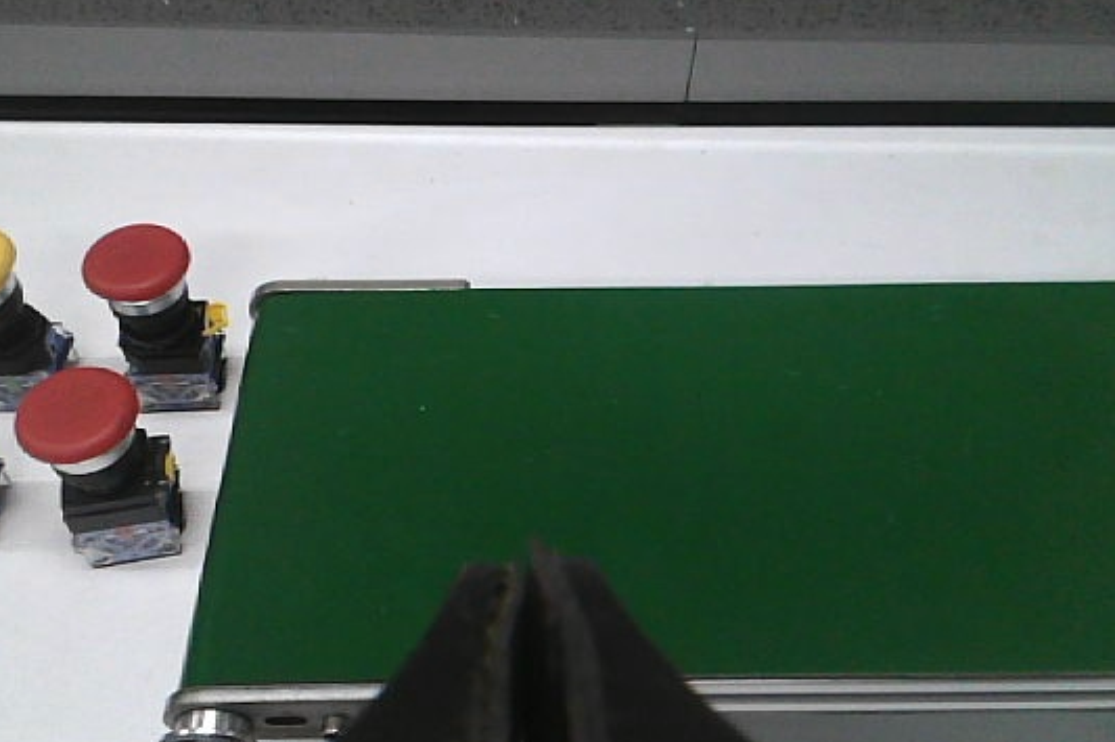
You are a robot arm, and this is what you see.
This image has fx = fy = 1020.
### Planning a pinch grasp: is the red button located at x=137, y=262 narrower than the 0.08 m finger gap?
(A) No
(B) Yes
B

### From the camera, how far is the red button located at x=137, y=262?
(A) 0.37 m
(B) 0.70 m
A

